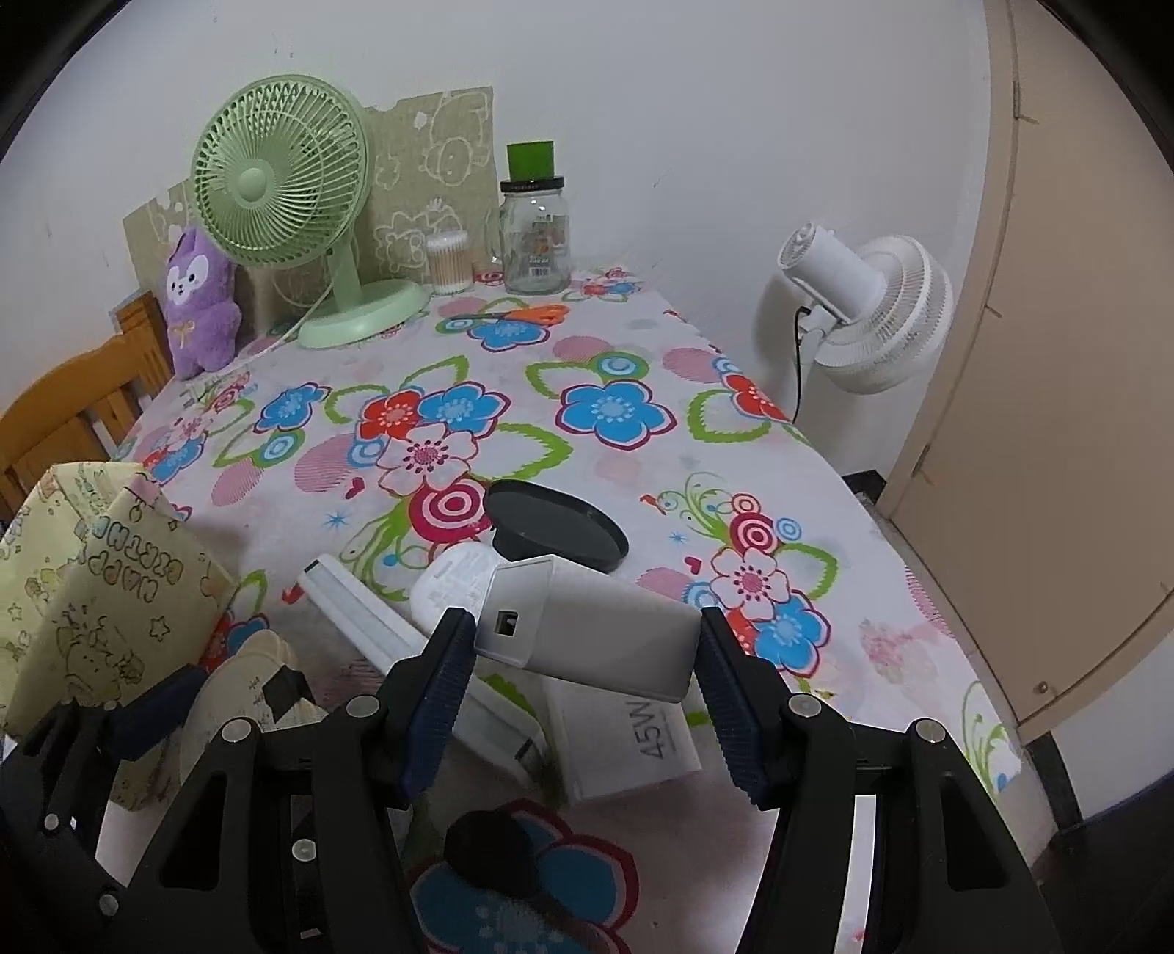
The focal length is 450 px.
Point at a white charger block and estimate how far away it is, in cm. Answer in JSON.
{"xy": [556, 617], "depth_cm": 9.4}
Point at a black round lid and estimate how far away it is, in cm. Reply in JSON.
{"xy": [536, 521], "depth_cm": 20.5}
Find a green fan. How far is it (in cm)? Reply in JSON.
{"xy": [275, 177], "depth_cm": 25.6}
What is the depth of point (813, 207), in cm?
59.4
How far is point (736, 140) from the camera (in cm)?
50.0
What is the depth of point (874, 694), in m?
0.162
